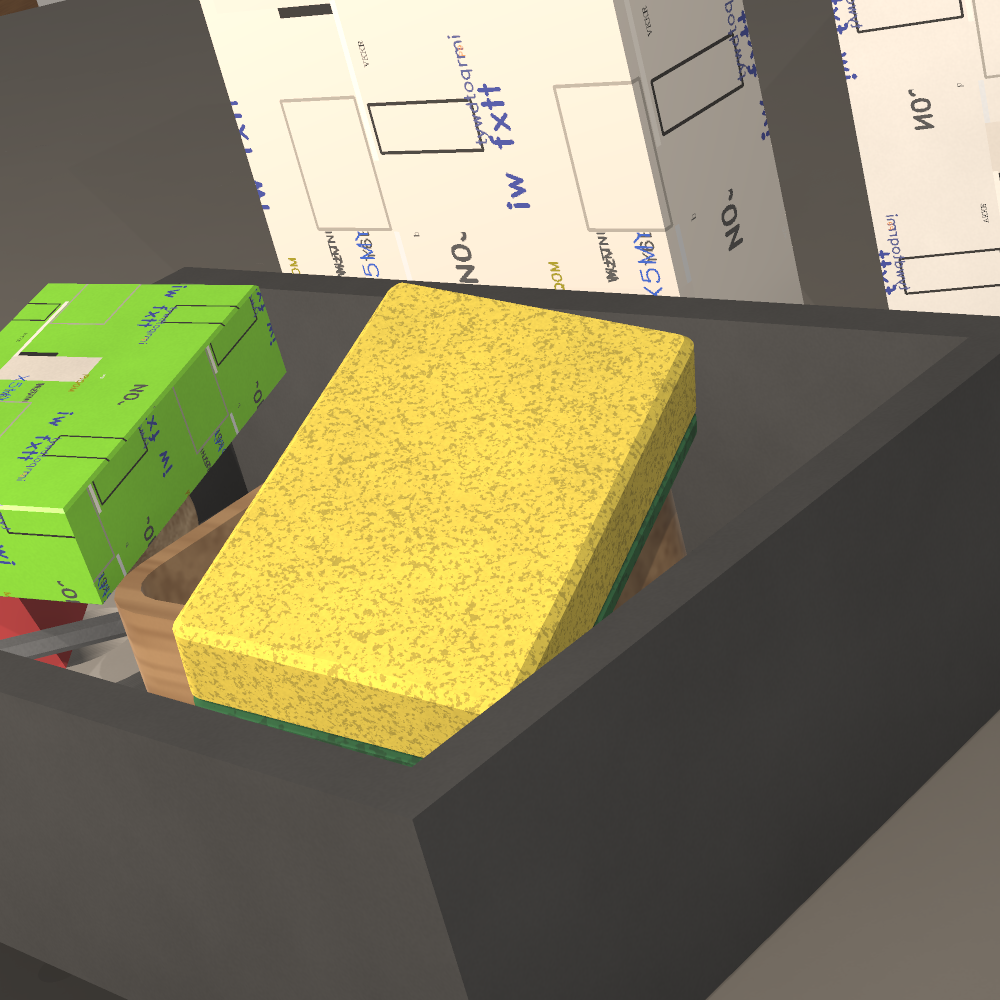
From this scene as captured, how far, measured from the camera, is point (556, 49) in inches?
23.99

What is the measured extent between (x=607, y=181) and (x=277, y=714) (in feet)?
0.80

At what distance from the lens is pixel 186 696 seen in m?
0.50

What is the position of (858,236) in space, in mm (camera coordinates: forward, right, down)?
(778, 128, -94)

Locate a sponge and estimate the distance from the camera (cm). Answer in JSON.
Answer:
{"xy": [441, 521], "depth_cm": 43.6}

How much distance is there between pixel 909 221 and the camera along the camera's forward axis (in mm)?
592

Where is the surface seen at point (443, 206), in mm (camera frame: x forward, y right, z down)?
(666, -17, -90)

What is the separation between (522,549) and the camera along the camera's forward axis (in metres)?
0.43

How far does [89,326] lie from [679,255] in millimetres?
169

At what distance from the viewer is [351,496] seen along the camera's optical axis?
44.3 centimetres

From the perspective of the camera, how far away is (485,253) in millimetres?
664

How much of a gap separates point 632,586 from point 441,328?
2.95 inches

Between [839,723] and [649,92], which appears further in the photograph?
[649,92]

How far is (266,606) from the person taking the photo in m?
0.42

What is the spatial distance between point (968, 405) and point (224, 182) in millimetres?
691

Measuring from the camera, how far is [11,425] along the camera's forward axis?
536 millimetres

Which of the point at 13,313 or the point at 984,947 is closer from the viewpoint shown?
the point at 984,947

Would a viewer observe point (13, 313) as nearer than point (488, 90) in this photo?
No
